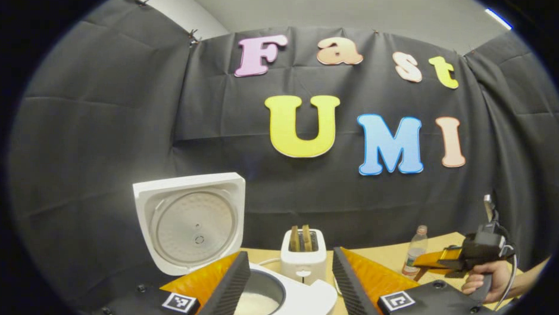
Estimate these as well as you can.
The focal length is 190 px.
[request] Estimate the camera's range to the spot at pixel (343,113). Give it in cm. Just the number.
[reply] 82.3
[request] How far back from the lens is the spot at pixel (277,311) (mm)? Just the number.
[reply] 236
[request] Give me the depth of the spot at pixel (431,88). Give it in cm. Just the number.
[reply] 73.9
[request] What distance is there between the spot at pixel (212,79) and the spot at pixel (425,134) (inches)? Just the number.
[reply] 45.7
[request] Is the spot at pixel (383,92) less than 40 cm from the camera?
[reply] No
